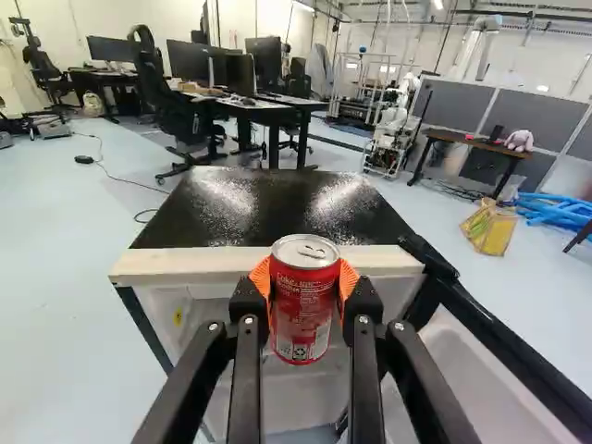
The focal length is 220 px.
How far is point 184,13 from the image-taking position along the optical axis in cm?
445.2

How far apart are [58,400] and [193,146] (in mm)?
1995

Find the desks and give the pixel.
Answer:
(267, 104)

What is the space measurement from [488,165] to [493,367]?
130.42 inches

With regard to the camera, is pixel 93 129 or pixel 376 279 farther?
pixel 93 129

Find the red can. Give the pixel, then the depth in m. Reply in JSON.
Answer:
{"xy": [304, 310], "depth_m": 0.174}

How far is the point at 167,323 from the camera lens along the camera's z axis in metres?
0.354

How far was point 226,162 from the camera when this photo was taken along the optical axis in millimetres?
2887

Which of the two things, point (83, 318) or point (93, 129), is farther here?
point (93, 129)

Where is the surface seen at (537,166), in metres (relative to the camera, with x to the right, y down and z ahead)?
(2.729, -0.764, 2.512)

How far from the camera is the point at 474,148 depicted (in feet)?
8.904

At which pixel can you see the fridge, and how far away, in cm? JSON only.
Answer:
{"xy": [277, 206], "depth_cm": 46.0}

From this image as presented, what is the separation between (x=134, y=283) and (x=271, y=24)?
759.6cm

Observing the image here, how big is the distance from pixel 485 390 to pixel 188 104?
2.147 metres

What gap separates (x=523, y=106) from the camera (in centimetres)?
237.9

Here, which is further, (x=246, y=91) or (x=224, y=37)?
(x=224, y=37)

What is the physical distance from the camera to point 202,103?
1.679 metres

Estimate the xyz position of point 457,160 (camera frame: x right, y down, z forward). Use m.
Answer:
(2.017, -0.934, 2.897)

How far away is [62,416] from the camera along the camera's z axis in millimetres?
712

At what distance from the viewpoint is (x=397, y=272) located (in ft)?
1.110
